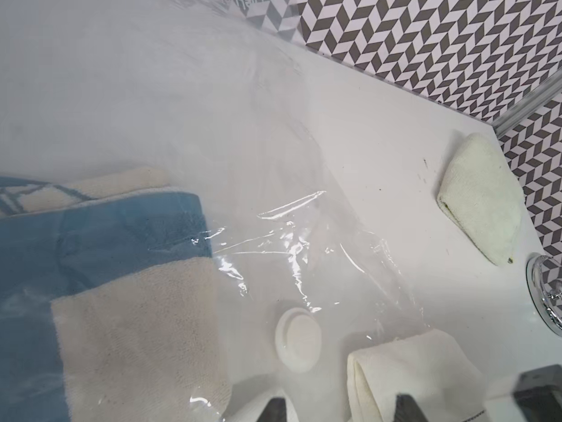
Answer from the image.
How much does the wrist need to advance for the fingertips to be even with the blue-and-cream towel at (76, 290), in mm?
100 mm
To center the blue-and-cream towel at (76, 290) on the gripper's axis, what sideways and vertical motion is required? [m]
left: 0.160 m, down: 0.043 m
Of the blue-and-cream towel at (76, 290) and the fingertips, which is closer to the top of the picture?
the blue-and-cream towel at (76, 290)
